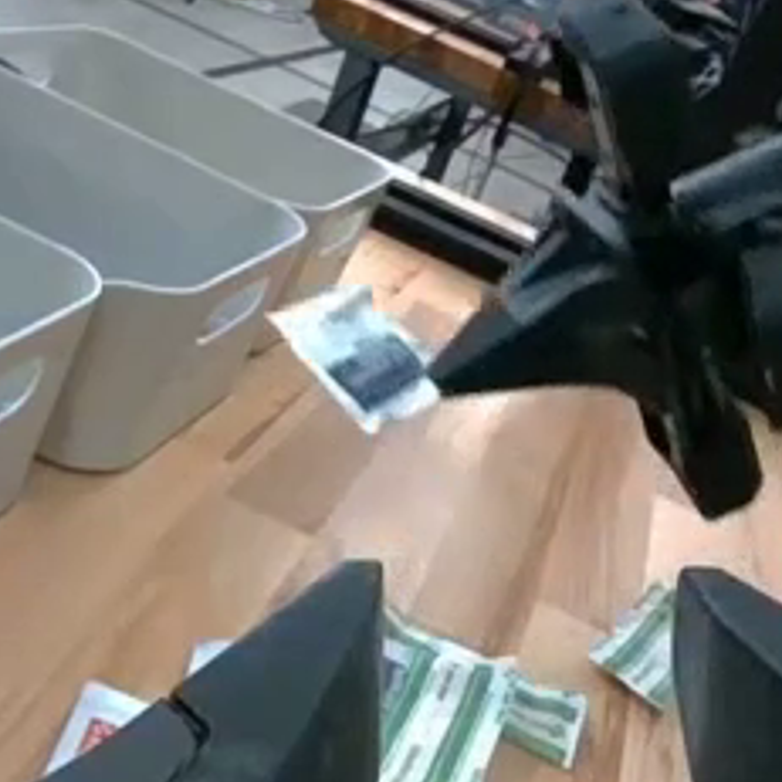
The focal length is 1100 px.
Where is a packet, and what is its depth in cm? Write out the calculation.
Position in the image: (353, 360)
Endpoints: (308, 299), (415, 412)
Size in the image = √((415 − 308)² + (412 − 299)²) = 156 px
Physical size ≈ 5.4 cm
Distance from the camera = focal length × physical size ÷ size in the image = 1100 × 5.4 ÷ 156 = 38.1 cm
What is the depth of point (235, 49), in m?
3.65
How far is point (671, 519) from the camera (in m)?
0.55
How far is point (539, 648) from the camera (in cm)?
40.9
